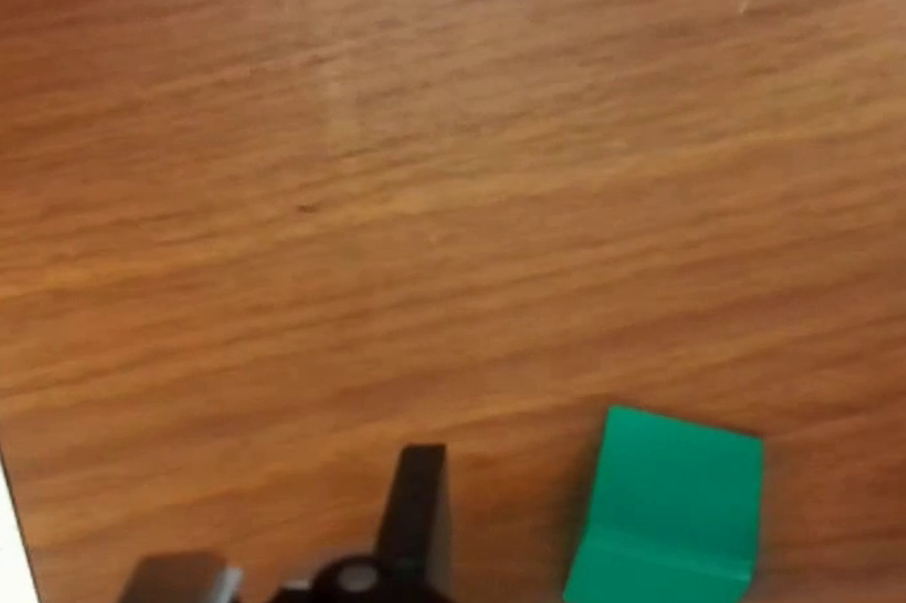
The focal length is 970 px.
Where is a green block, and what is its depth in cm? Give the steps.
Pixel: (664, 560)
Edges: (591, 504), (757, 544)
Span in the image = √((757 - 591)² + (544 - 504)²) = 171 px
Actual span ≈ 2.8 cm
Distance from the camera = focal length × actual span / span in the image = 970 × 2.8 / 171 = 15.9 cm
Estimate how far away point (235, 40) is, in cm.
17.8
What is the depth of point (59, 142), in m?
0.18
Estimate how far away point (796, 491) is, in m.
0.18
